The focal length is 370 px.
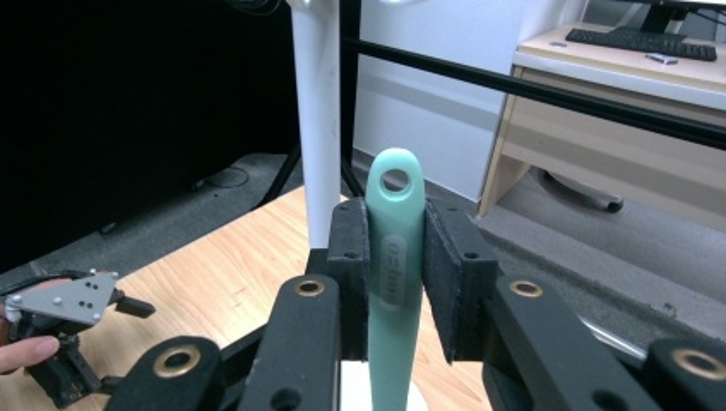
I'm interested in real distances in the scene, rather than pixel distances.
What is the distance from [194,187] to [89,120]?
0.616 metres

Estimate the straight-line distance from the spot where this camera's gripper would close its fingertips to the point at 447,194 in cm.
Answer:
163.2

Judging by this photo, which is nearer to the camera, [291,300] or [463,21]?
[291,300]

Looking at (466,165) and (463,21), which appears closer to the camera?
(463,21)

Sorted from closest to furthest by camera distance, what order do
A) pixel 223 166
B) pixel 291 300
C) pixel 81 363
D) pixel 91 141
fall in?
1. pixel 291 300
2. pixel 81 363
3. pixel 91 141
4. pixel 223 166

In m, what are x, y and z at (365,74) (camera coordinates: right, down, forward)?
(0.015, -0.599, 1.707)

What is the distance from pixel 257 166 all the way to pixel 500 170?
1220 millimetres

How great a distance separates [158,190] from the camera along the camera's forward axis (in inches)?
61.36

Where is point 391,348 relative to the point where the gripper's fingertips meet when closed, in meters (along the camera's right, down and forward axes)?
(0.001, 0.044, 0.020)

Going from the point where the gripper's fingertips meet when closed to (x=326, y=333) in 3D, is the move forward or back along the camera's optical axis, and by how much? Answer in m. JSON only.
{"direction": "back", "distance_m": 0.054}

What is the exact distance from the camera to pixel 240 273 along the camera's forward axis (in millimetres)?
568

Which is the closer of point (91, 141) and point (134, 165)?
point (91, 141)

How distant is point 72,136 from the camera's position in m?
1.211

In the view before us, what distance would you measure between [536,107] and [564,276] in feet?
2.064

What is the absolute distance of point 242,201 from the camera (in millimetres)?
1749

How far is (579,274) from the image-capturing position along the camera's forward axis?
4.546 ft

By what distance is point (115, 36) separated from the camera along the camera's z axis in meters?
1.180

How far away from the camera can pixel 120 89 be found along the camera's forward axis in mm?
1267

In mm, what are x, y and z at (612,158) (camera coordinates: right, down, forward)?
(822, -154, 1217)

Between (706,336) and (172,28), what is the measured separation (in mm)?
2058

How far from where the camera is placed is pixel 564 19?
1467 millimetres

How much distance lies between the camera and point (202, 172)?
67.08 inches

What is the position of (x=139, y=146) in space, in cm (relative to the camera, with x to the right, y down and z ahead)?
(-84.7, -22.3, 140.7)

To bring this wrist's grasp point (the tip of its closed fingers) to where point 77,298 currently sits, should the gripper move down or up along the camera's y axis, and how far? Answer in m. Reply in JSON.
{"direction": "down", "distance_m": 0.081}

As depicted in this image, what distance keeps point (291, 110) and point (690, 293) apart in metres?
1.864

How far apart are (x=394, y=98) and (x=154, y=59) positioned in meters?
0.949

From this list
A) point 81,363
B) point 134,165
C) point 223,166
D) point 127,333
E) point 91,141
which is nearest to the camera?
point 81,363
